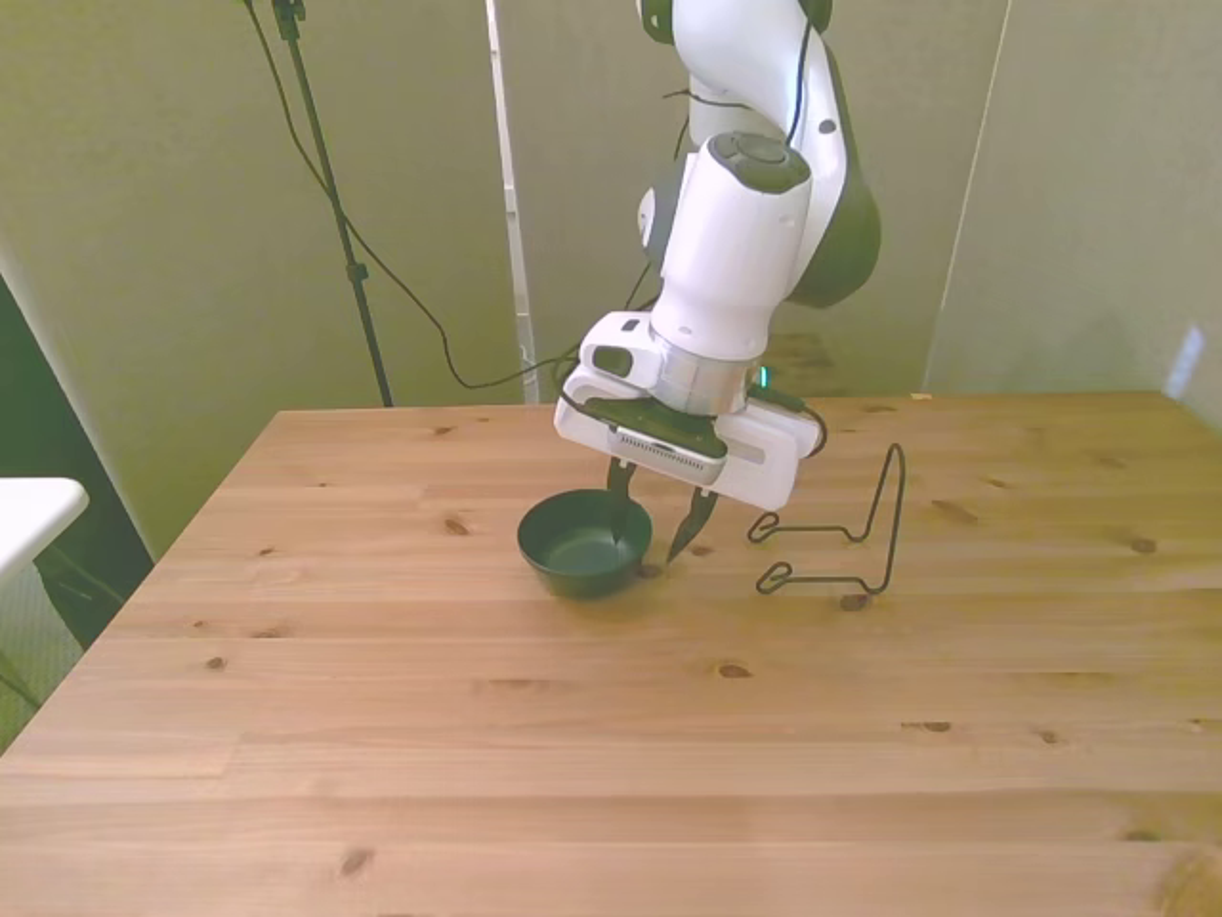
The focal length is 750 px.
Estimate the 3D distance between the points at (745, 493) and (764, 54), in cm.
37.1
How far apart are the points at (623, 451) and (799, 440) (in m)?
0.139
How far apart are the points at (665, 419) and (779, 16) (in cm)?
35.4
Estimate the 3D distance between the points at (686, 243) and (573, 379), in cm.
14.3
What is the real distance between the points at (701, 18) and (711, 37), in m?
0.017
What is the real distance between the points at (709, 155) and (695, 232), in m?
0.047
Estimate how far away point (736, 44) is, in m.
0.637
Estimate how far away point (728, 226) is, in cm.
46.6
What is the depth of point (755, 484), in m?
0.584
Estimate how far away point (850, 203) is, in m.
0.556
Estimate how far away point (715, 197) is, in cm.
46.4
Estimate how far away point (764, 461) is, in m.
0.571
